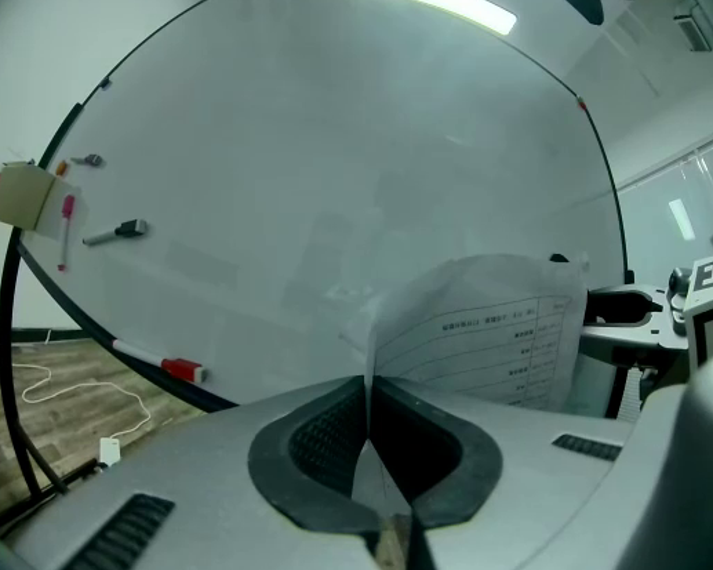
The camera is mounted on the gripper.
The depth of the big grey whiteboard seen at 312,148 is 0.182 m.
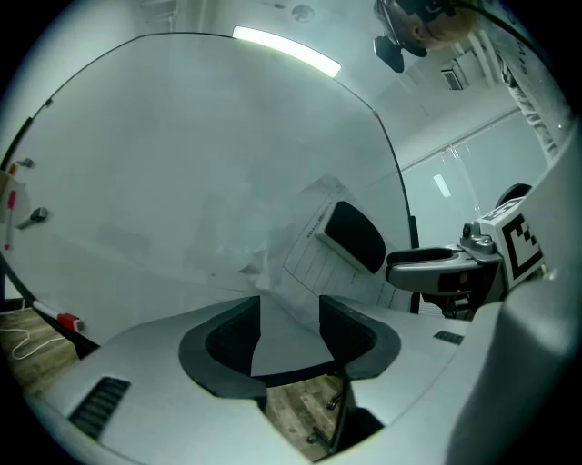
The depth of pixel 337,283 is 0.173 m.
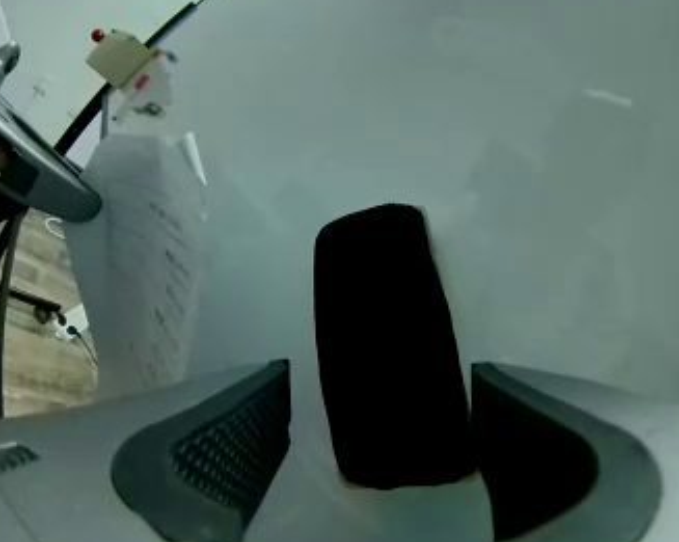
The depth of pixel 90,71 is 0.613 m.
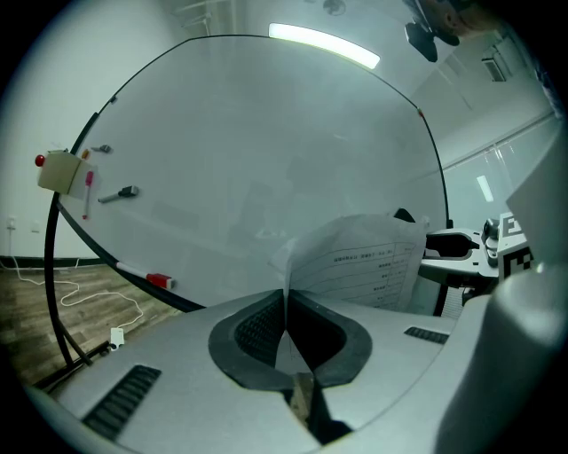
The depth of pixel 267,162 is 0.183 m.
